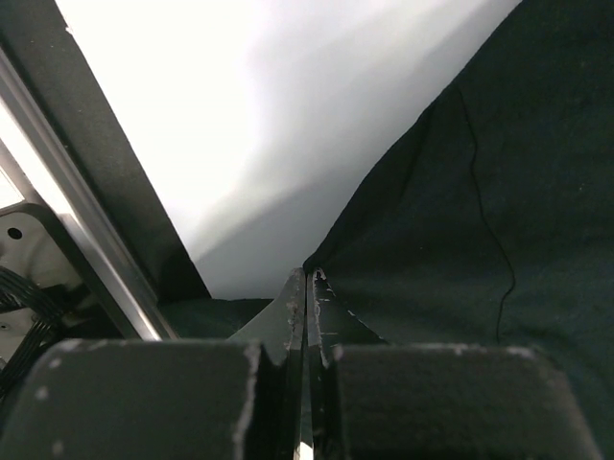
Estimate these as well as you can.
**What's the depth to point column 570, row 172? Reply in plain English.**
It's 164 mm away.

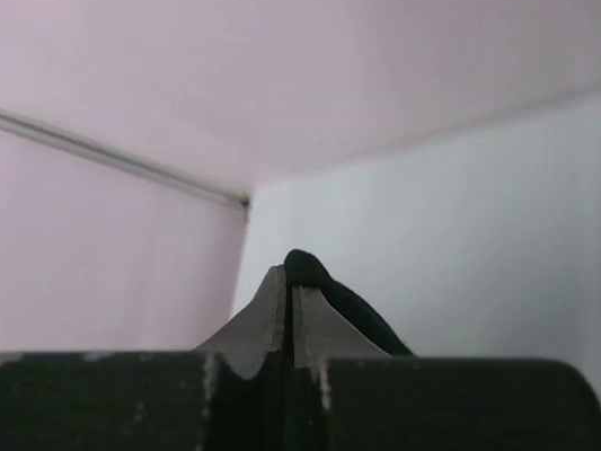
**What's the depth to point column 572, row 219? Reply in plain English.**
It's 452 mm away.

